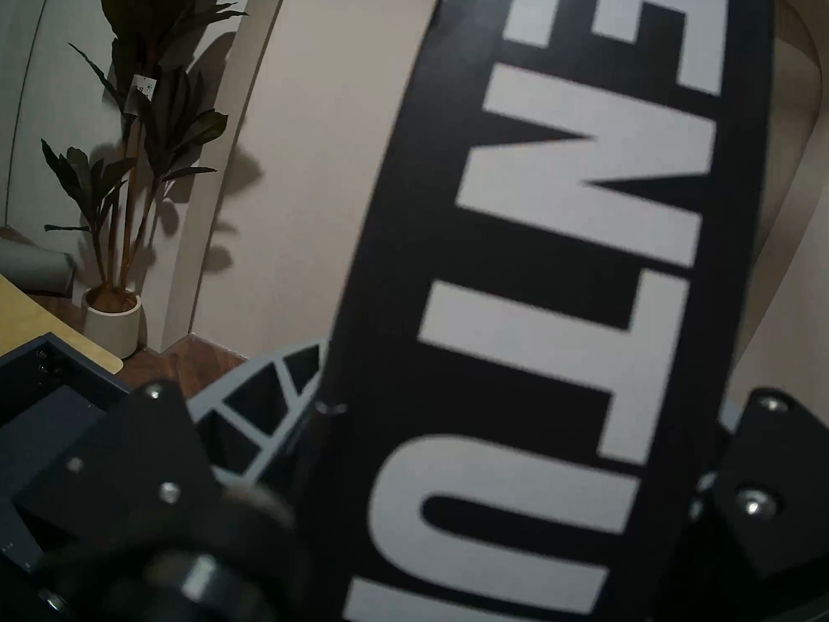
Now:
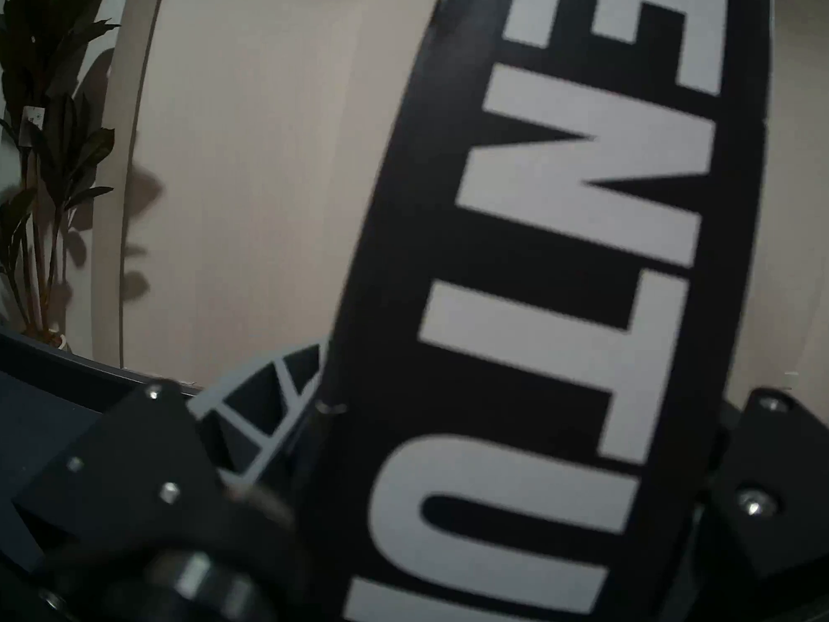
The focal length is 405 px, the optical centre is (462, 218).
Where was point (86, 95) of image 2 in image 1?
[202, 74]
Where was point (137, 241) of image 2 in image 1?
[229, 219]
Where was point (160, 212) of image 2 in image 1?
[256, 194]
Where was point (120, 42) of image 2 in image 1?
[242, 28]
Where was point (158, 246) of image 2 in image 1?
[249, 226]
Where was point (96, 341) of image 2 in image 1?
[171, 305]
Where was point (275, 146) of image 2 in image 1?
[378, 153]
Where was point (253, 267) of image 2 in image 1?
[335, 264]
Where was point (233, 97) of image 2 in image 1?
[345, 99]
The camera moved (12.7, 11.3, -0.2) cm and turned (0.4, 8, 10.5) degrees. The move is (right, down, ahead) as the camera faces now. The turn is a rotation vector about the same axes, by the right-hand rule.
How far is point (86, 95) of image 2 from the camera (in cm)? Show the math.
Same point in image 1: (202, 74)
Lens distortion: too large to triangulate
Depth by eye ~ 113.3 cm
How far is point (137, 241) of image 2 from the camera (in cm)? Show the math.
Same point in image 1: (229, 219)
Lens distortion: too large to triangulate
Depth by eye ~ 142.7 cm
